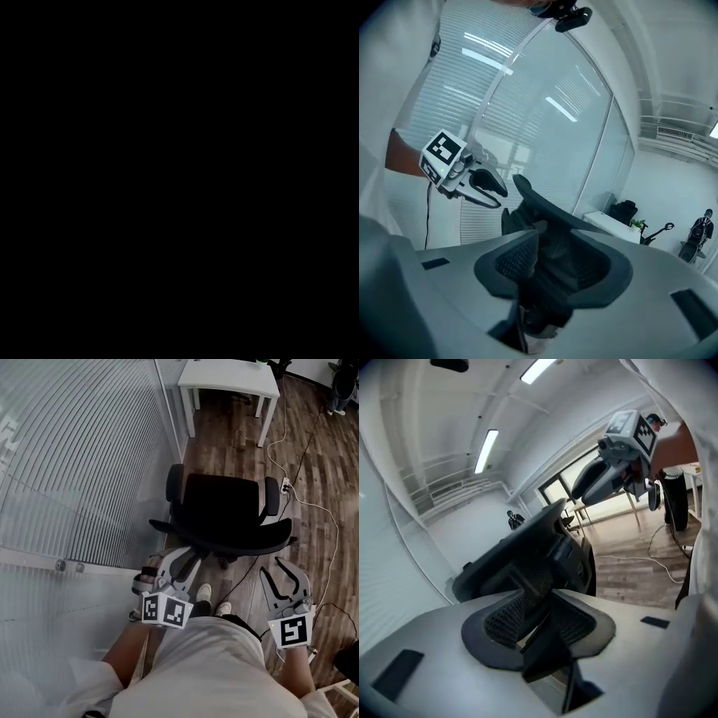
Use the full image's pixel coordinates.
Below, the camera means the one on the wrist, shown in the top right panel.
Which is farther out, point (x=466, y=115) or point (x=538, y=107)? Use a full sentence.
Between point (x=466, y=115) and point (x=538, y=107), the more distant from the lens is point (x=538, y=107).

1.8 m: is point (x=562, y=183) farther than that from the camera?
No.

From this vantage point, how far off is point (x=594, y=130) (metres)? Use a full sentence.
Point (x=594, y=130) appears at a camera distance of 0.935 m.

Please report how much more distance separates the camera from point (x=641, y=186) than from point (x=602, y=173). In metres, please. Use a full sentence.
How much farther point (x=641, y=186) is than point (x=602, y=173) from the camera: 0.788 m.

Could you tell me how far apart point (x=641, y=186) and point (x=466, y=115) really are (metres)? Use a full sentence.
Point (x=641, y=186) and point (x=466, y=115) sit about 3.610 m from each other.

